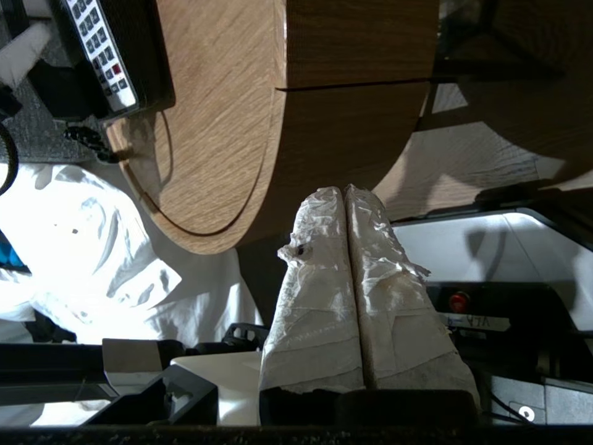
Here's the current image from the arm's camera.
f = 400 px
Input: Work out how much farther pixel (459, 192) lies from the camera than pixel (503, 70) does.
[1] 8.9 centimeters
[2] 65.3 centimeters
[3] 17.3 centimeters
[4] 33.6 centimeters
Output: 4
Input: Depth to pixel (25, 283), please.
[1] 142.9 centimeters
[2] 91.0 centimeters
Output: 1
Input: Estimate how far pixel (503, 70) lies from pixel (45, 215) in the physical scene.
[1] 80.6 centimeters
[2] 125.3 centimeters
Output: 1
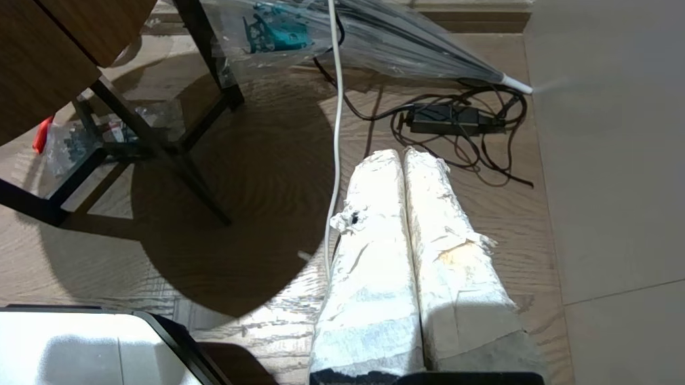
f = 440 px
Input: Depth to pixel (279, 249), please.
[1] 73.6 centimeters
[2] 26.6 centimeters
[3] 44.2 centimeters
Output: 1
Input: Estimate how far pixel (122, 26) lies from pixel (570, 326) in the physical scene.
[1] 122.0 centimeters
[2] 33.4 centimeters
[3] 63.9 centimeters
Output: 3
